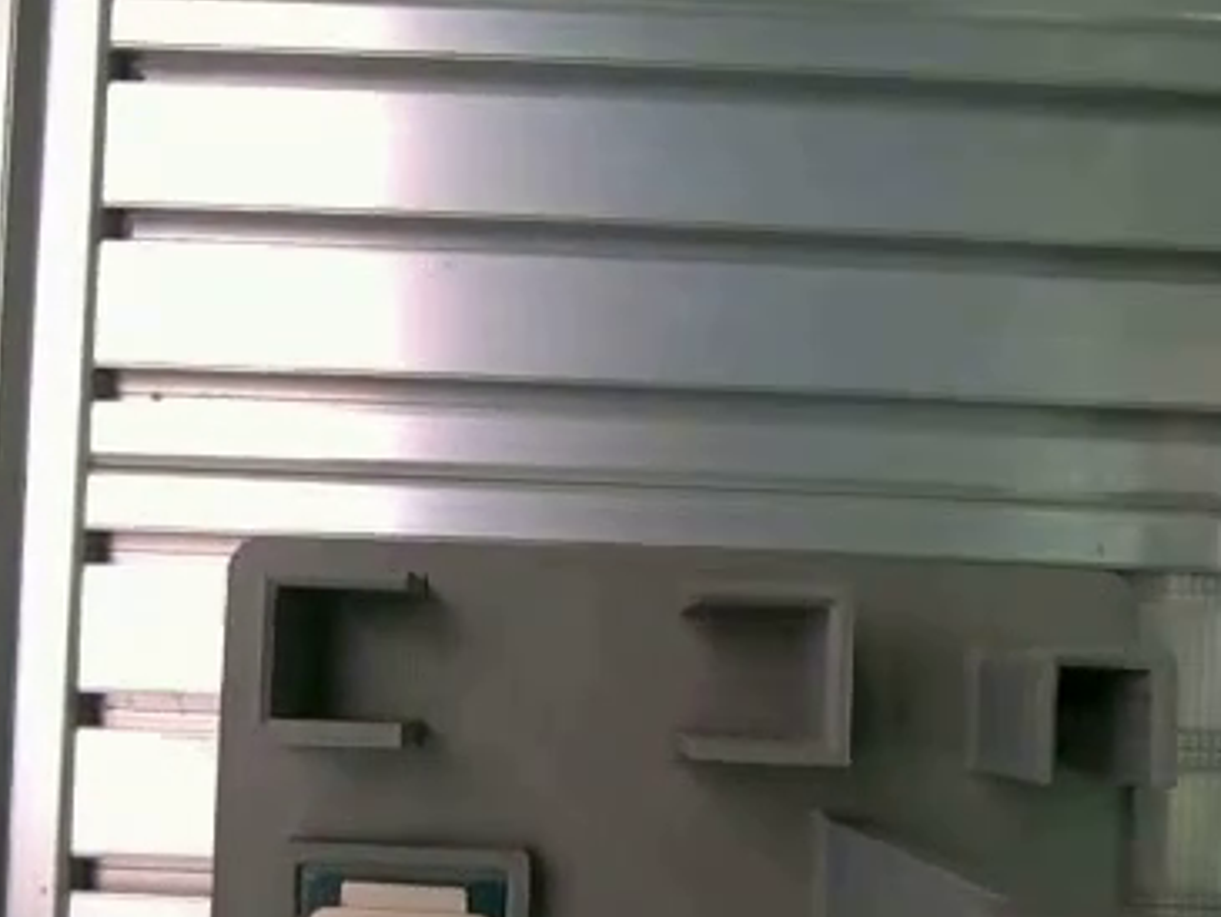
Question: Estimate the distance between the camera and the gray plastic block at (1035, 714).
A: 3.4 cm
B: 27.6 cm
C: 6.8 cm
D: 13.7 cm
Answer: B: 27.6 cm

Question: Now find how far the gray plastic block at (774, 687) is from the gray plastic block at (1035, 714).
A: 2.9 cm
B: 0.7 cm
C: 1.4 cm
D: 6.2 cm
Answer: D: 6.2 cm

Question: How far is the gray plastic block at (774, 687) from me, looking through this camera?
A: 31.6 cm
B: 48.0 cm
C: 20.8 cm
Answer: A: 31.6 cm

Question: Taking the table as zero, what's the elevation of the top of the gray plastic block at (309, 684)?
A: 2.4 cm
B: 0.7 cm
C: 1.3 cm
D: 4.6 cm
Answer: D: 4.6 cm

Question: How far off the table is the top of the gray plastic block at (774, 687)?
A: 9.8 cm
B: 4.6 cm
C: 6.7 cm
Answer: B: 4.6 cm

